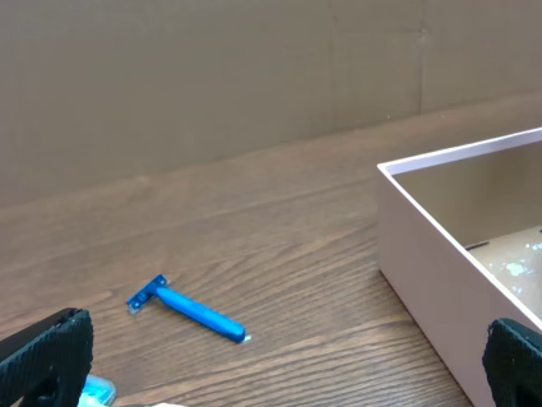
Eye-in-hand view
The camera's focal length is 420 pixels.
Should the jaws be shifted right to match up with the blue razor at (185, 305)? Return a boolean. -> false
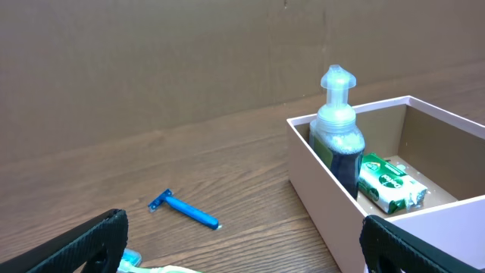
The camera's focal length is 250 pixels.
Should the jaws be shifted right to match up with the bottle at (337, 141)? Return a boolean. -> true
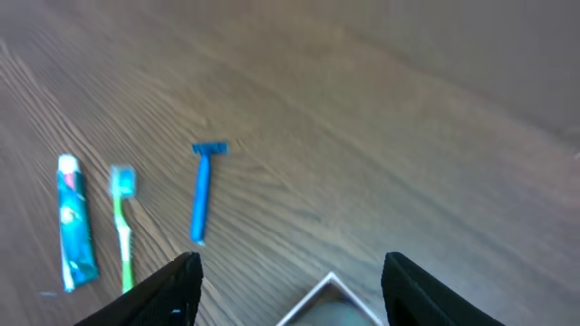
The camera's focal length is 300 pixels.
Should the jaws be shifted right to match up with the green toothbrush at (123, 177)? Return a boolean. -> false
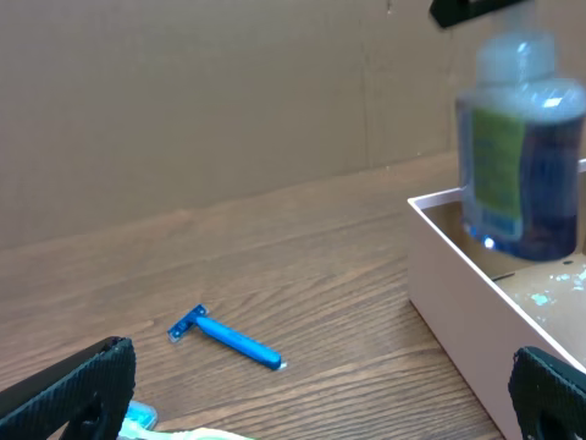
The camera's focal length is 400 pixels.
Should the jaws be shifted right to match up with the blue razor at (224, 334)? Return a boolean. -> false
